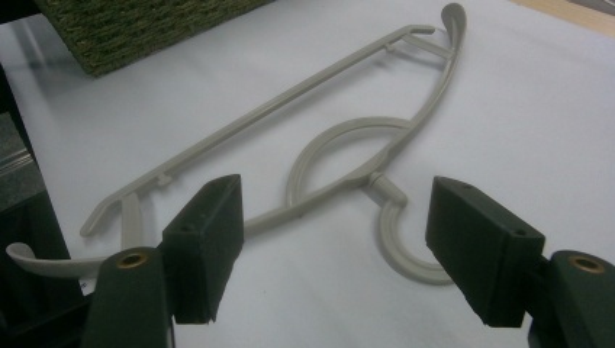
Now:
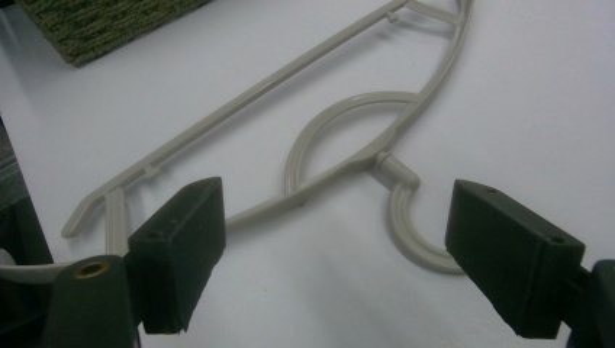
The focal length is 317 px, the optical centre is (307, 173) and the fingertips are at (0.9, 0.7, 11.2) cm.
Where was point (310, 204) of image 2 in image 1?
[308, 216]
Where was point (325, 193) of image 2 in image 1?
[322, 207]
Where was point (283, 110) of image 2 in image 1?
[287, 129]
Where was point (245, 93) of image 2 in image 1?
[254, 111]
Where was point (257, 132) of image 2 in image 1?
[262, 148]
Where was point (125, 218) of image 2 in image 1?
[139, 221]
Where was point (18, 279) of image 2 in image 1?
[42, 272]
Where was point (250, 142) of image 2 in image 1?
[255, 157]
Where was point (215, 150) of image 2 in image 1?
[223, 162]
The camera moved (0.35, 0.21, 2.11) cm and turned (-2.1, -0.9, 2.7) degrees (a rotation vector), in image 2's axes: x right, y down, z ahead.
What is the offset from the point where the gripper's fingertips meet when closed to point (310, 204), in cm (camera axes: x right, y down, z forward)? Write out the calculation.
Same point in image 1: (308, 216)
Lens distortion: small
With the camera's turn undone = (308, 216) rotated by (2.1, 0.9, -2.7) degrees = (315, 204)
Disparity in x = 315 − 310 = 5 px, too small to triangulate
Depth by eye ≈ 19.3 cm
Right of the camera = (x − centre x) × depth / focal length = (310 − 307) × 19.3 / 317 = 0.2 cm
Down from the camera = (y − centre y) × depth / focal length = (204 − 173) × 19.3 / 317 = 1.9 cm
From the fingertips = (right, down, depth) − fingertips = (0.2, 1.9, 19.3) − (0.9, 0.7, 11.2) = (-0.7, 1.2, 8.1) cm
If I closed now, would that point be between the fingertips? no
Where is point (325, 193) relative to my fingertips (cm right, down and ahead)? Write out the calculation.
Same point in image 1: (322, 207)
Lens distortion: small
With the camera's turn undone = (322, 207) rotated by (2.1, 0.9, -2.7) degrees = (328, 194)
Disparity in x = 328 − 325 = 3 px, too small to triangulate
Depth by eye ≈ 19.7 cm
Right of the camera = (x − centre x) × depth / focal length = (325 − 307) × 19.7 / 317 = 1.1 cm
Down from the camera = (y − centre y) × depth / focal length = (193 − 173) × 19.7 / 317 = 1.2 cm
From the fingertips = (right, down, depth) − fingertips = (1.1, 1.2, 19.7) − (0.9, 0.7, 11.2) = (0.2, 0.5, 8.5) cm
If I closed now, would that point be between the fingertips? no
